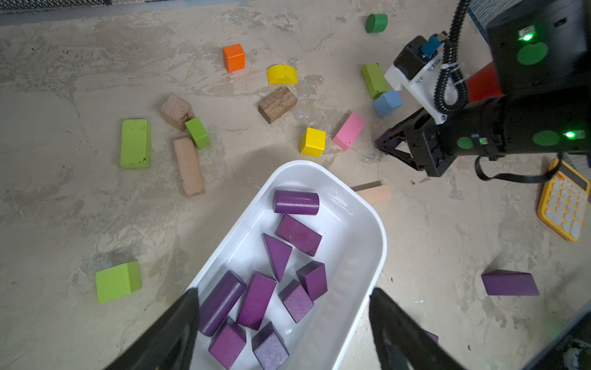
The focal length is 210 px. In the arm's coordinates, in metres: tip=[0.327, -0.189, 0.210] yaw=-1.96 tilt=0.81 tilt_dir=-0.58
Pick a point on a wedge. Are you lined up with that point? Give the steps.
Wedge: at (277, 255)
Where the gripper would land if lowered vertically: (258, 268)
Error right in the image ≈ 0.021 m
Error up in the image ≈ 0.015 m
Image right, in the arm's axes = (cos(yaw), sin(yaw)) = (cos(-1.96), sin(-1.96)) = (-0.379, -0.925)
Image up, in the arm's axes = (-sin(yaw), cos(yaw)) = (0.925, -0.379)
Move = error right * image right + error up * image up = 0.021 * (-0.379, -0.925) + 0.015 * (0.925, -0.379) = (0.006, -0.025) m
Target = tip + move = (0.327, -0.189) + (0.006, -0.025) = (0.333, -0.214) m
Distance to move = sqrt(0.006^2 + (-0.025)^2) = 0.026 m
Lined up (within 0.02 m)? 0.026 >= 0.02, so no
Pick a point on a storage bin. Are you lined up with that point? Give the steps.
Storage bin: at (367, 224)
Where the gripper would land if lowered vertically: (258, 268)
Error right in the image ≈ 0.134 m
Error up in the image ≈ 0.050 m
Image right, in the arm's axes = (cos(yaw), sin(yaw)) = (cos(-1.96), sin(-1.96)) = (-0.379, -0.925)
Image up, in the arm's axes = (-sin(yaw), cos(yaw)) = (0.925, -0.379)
Move = error right * image right + error up * image up = 0.134 * (-0.379, -0.925) + 0.050 * (0.925, -0.379) = (-0.005, -0.143) m
Target = tip + move = (0.327, -0.189) + (-0.005, -0.143) = (0.322, -0.332) m
Distance to move = sqrt((-0.005)^2 + (-0.143)^2) = 0.143 m
Lined up (within 0.02 m)? 0.143 >= 0.02, so no
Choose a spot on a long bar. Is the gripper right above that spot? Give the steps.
Long bar: at (220, 302)
Where the gripper would land if lowered vertically: (258, 268)
Error right in the image ≈ -0.040 m
Error up in the image ≈ -0.031 m
Image right, in the arm's axes = (cos(yaw), sin(yaw)) = (cos(-1.96), sin(-1.96)) = (-0.379, -0.925)
Image up, in the arm's axes = (-sin(yaw), cos(yaw)) = (0.925, -0.379)
Move = error right * image right + error up * image up = -0.040 * (-0.379, -0.925) + (-0.031) * (0.925, -0.379) = (-0.014, 0.049) m
Target = tip + move = (0.327, -0.189) + (-0.014, 0.049) = (0.313, -0.140) m
Distance to move = sqrt((-0.014)^2 + 0.049^2) = 0.051 m
Lined up (within 0.02 m)? 0.051 >= 0.02, so no
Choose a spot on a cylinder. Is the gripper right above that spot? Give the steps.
Cylinder: at (295, 201)
Where the gripper would land if lowered vertically: (258, 268)
Error right in the image ≈ 0.044 m
Error up in the image ≈ 0.077 m
Image right, in the arm's axes = (cos(yaw), sin(yaw)) = (cos(-1.96), sin(-1.96)) = (-0.379, -0.925)
Image up, in the arm's axes = (-sin(yaw), cos(yaw)) = (0.925, -0.379)
Move = error right * image right + error up * image up = 0.044 * (-0.379, -0.925) + 0.077 * (0.925, -0.379) = (0.055, -0.070) m
Target = tip + move = (0.327, -0.189) + (0.055, -0.070) = (0.382, -0.259) m
Distance to move = sqrt(0.055^2 + (-0.070)^2) = 0.089 m
Lined up (within 0.02 m)? 0.089 >= 0.02, so no
